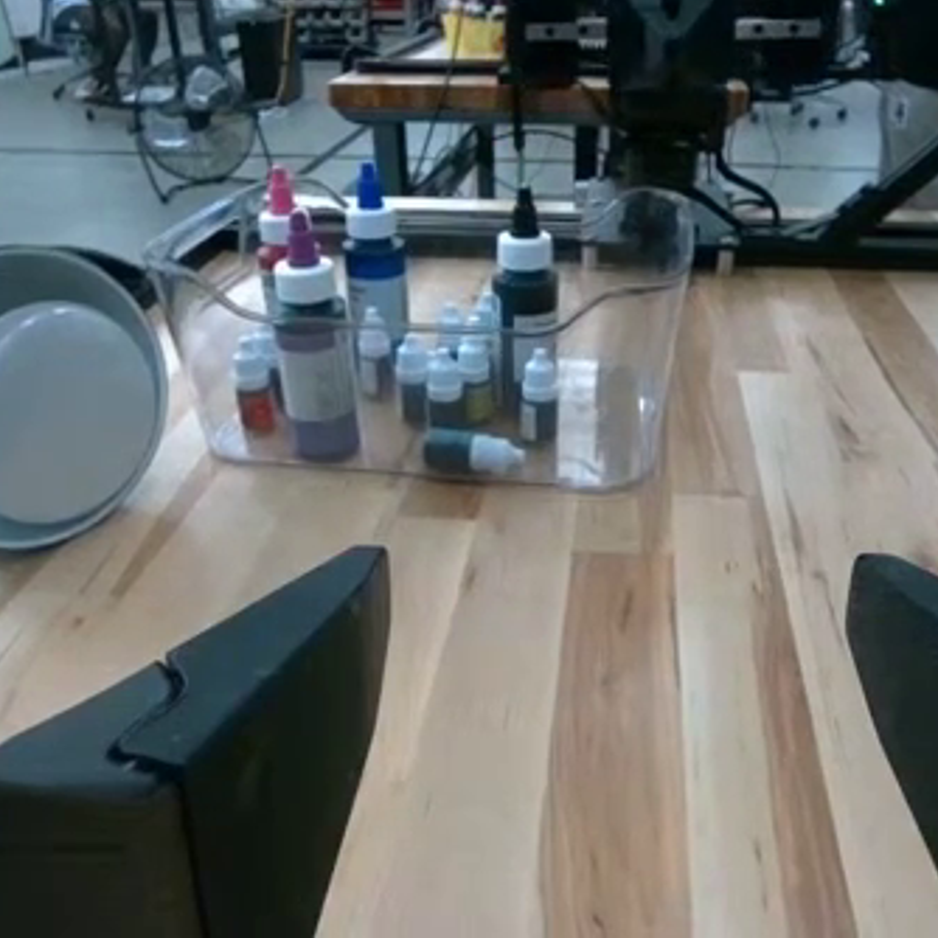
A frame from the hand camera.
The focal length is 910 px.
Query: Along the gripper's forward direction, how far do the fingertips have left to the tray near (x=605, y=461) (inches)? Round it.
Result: Approximately 12 in.
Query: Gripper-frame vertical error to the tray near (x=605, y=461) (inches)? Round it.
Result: 4 in down.
